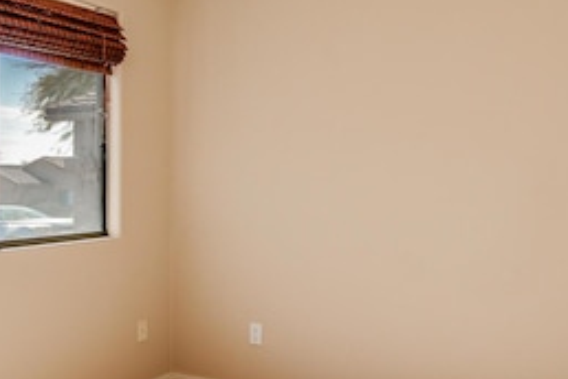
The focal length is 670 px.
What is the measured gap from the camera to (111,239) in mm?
3608

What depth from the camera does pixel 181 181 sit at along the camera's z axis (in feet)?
13.2

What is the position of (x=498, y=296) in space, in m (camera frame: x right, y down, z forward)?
(0.98, 0.49, 3.26)

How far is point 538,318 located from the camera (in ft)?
10.5

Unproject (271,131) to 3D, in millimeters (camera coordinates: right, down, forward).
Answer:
(-80, -332, 3762)

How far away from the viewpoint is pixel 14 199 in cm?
308

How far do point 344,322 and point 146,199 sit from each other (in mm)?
1310

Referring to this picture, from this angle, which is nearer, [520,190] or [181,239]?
[520,190]

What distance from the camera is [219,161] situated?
3.92m

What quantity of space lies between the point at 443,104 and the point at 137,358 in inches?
85.2

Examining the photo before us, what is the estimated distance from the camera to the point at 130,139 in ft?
12.2

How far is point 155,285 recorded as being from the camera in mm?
3952

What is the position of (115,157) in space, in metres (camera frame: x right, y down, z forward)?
(-0.94, -0.18, 3.62)

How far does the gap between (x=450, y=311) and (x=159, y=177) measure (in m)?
1.79

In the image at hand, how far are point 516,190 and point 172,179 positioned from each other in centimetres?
194

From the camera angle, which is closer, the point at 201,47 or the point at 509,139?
the point at 509,139

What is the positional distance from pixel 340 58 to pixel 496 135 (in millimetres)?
888

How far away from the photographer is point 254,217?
12.6 ft

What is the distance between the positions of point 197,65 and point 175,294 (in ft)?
4.57

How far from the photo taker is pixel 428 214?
11.1ft

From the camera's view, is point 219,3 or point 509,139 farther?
point 219,3
